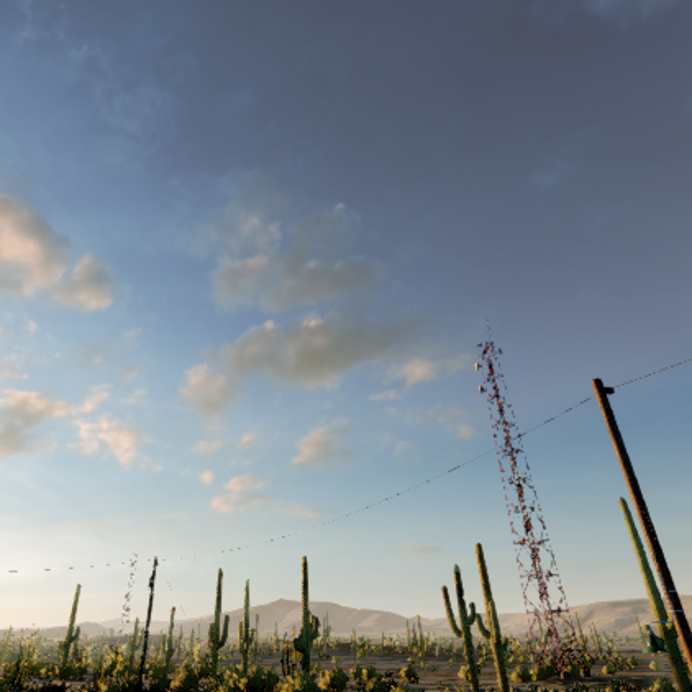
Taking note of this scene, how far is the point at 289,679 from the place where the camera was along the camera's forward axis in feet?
122

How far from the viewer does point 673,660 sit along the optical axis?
1130 inches

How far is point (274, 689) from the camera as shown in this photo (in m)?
39.3

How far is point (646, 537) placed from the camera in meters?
10.5

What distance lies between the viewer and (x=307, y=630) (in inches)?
1664

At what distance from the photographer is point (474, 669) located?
122ft

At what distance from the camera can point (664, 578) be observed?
33.3 ft

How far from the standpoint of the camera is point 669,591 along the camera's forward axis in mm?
10045

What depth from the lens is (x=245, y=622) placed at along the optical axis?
56.5 meters
